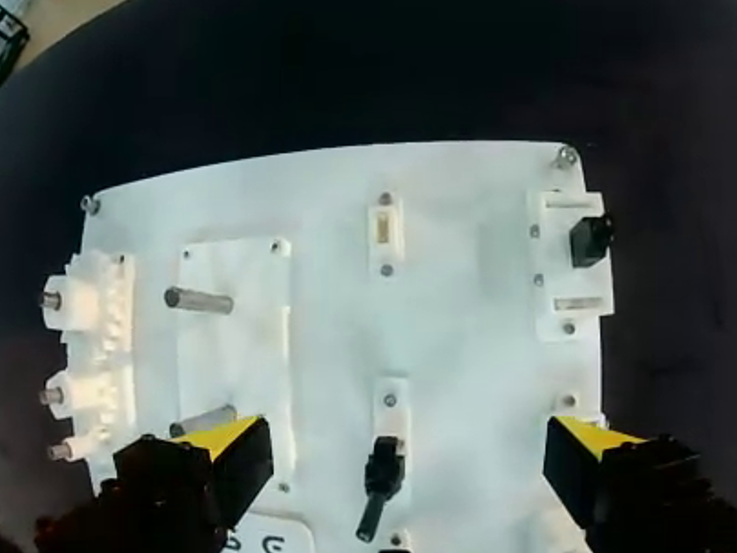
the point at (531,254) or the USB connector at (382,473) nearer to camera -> The USB connector at (382,473)
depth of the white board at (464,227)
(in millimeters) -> About 164 millimeters
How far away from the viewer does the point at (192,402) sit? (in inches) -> About 6.8 inches
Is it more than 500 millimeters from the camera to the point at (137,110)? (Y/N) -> N
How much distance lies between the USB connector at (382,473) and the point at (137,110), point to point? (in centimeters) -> About 26.7 centimeters
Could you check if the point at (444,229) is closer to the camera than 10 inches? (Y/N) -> Y
